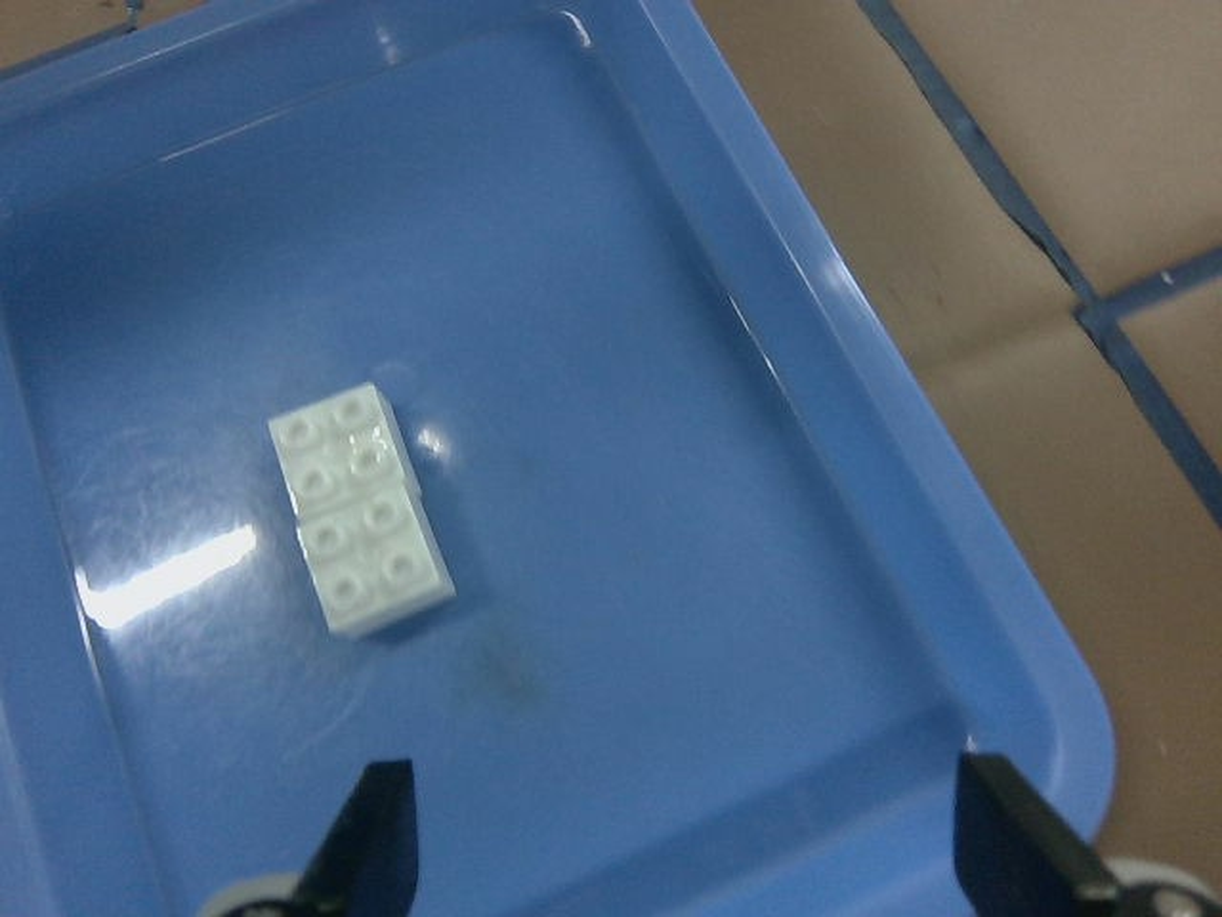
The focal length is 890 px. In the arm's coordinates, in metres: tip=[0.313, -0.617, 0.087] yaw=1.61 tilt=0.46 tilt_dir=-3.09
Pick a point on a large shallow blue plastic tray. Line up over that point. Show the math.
Large shallow blue plastic tray: at (728, 639)
Where the gripper would land: (664, 780)
Offset right in the image ≈ 0.018 m
Offset up in the image ≈ 0.037 m
Image right, in the arm's axes = (cos(yaw), sin(yaw)) = (cos(1.61), sin(1.61)) = (-0.039, 0.999)
Image up, in the arm's axes = (-sin(yaw), cos(yaw)) = (-0.999, -0.039)
Move = offset right × image right + offset up × image up = 0.018 × (-0.039, 0.999) + 0.037 × (-0.999, -0.039) = (-0.038, 0.017) m
Goal = tip + move = (0.313, -0.617) + (-0.038, 0.017) = (0.275, -0.600) m
Length of the move = √((-0.038)² + 0.017²) = 0.042 m
Lined up already (within 0.02 m)? 0.042 ≥ 0.02, so no
